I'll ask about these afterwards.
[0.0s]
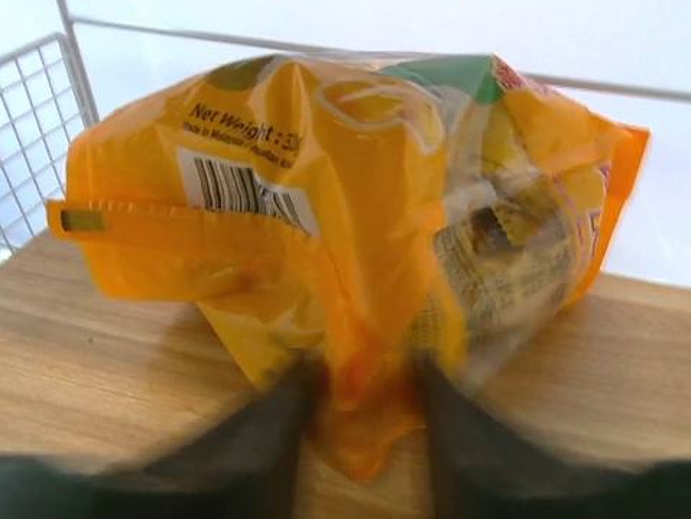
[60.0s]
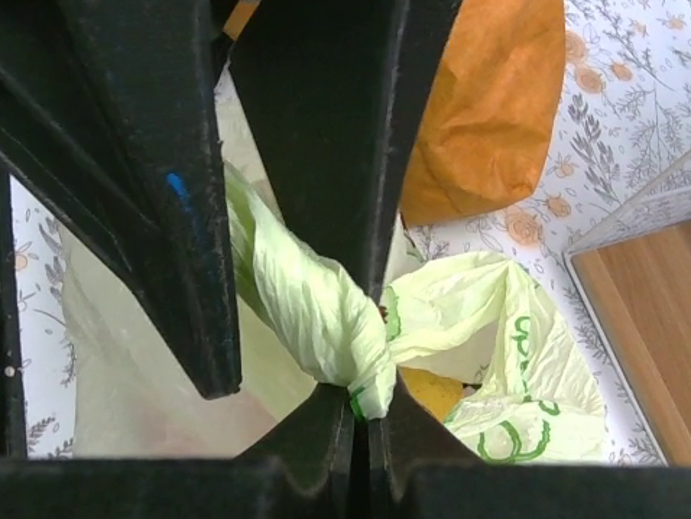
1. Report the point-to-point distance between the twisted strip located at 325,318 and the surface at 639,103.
Approx. 501 millimeters.
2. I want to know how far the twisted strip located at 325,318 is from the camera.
Approx. 109 millimeters.
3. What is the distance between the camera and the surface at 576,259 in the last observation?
Approx. 412 millimeters.
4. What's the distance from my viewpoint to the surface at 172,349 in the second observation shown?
Approx. 112 millimeters.
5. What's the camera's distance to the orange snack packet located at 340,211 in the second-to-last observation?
Approx. 121 millimeters.
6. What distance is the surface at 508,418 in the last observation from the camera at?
Approx. 162 millimeters.
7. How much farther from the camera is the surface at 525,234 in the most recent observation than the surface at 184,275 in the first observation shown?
272 millimeters.
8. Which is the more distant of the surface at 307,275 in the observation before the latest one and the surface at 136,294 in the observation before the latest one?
The surface at 136,294 in the observation before the latest one.
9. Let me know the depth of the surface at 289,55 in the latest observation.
Approx. 121 millimeters.
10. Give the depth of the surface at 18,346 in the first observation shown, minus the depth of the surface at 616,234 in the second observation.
-208 millimeters.
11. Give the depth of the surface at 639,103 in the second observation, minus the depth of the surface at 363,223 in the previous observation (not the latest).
383 millimeters.
